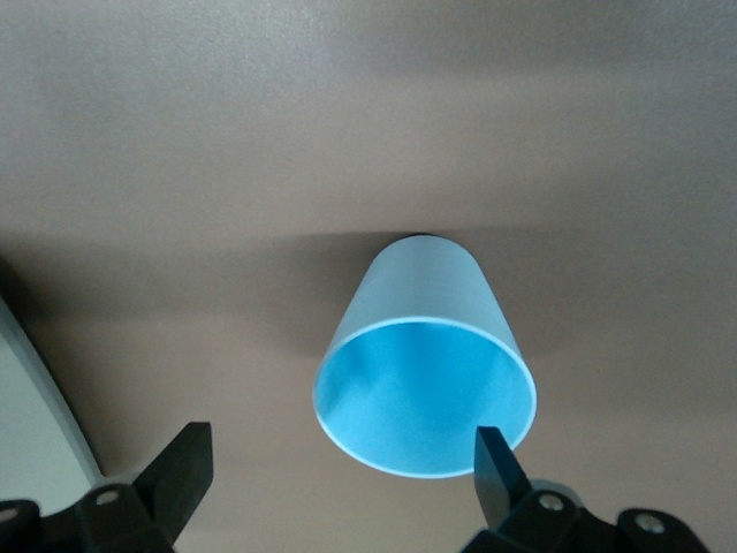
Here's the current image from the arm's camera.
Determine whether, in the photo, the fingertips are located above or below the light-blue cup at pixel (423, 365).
below
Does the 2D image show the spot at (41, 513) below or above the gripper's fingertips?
below
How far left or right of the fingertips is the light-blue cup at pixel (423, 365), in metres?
0.035 metres right
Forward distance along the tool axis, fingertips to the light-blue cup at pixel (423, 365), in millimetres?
57 millimetres
